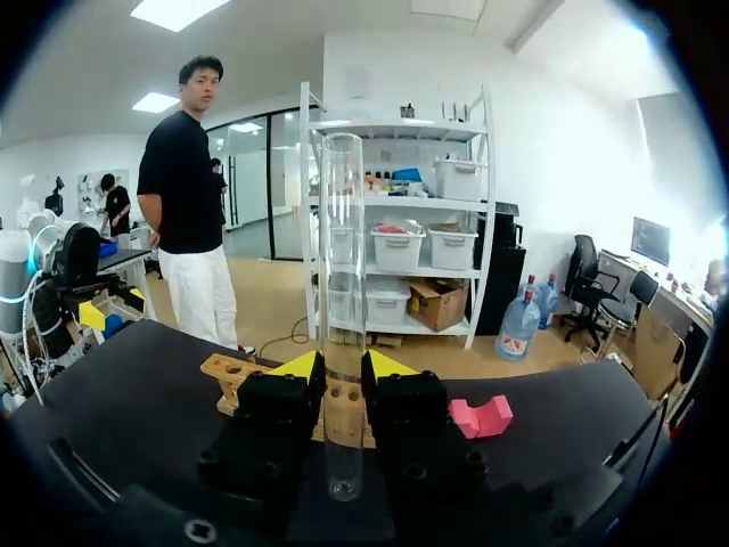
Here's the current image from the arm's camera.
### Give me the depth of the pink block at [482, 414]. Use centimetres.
The pink block at [482, 414] sits about 23.3 cm away.

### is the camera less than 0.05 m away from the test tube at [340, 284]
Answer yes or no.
no

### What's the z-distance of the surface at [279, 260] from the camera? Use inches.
142.9 in.

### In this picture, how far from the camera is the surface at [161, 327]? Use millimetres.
About 432 mm.

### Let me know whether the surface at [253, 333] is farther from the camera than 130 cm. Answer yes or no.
yes

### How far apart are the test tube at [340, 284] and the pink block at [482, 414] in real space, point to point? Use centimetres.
I get 28.8 cm.

